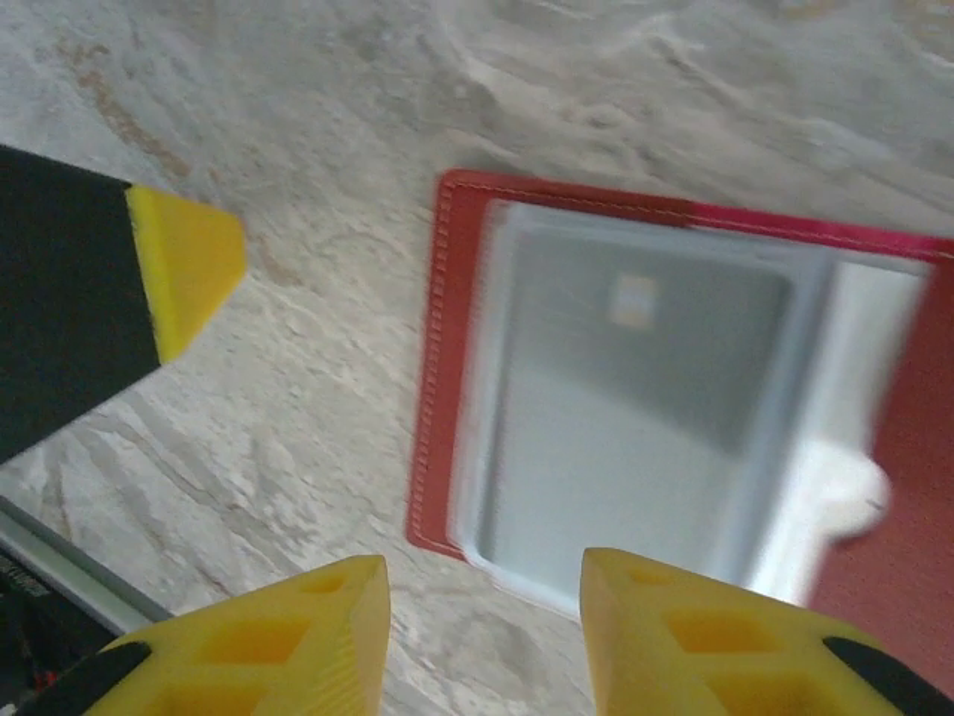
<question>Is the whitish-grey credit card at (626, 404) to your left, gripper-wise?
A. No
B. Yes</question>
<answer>A. No</answer>
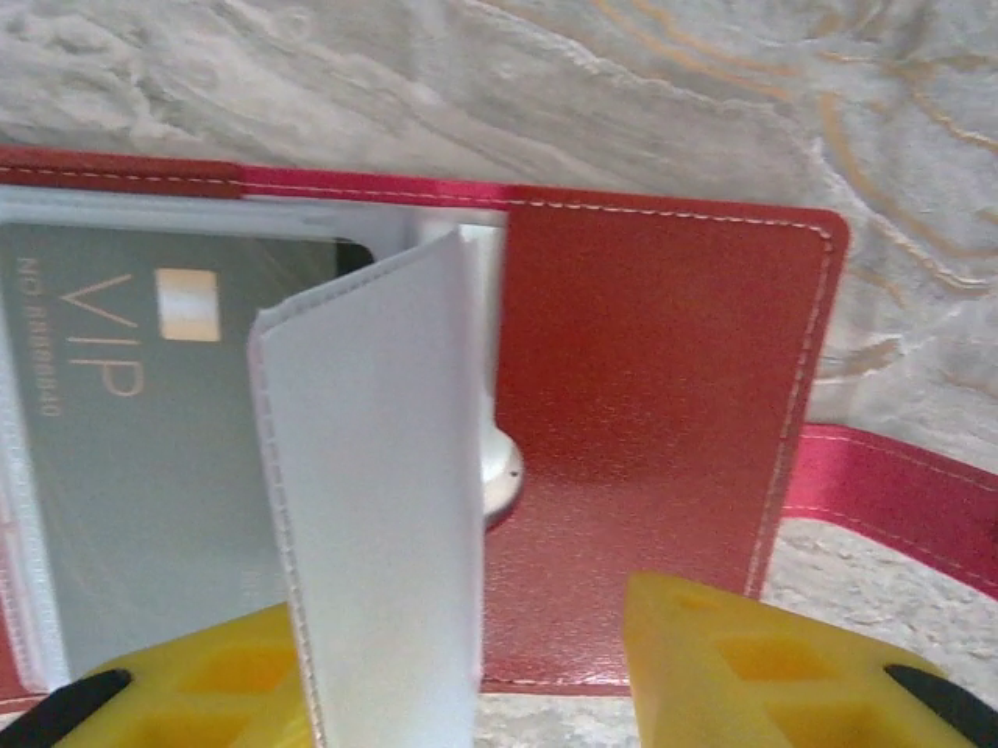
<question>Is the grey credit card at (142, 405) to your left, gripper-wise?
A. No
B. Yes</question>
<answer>B. Yes</answer>
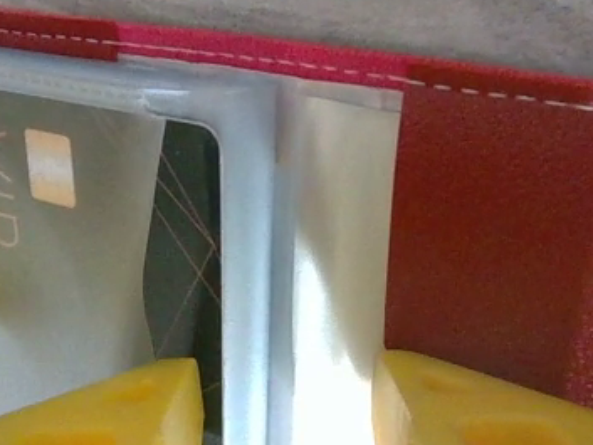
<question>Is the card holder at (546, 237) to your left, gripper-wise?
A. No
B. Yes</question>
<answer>A. No</answer>
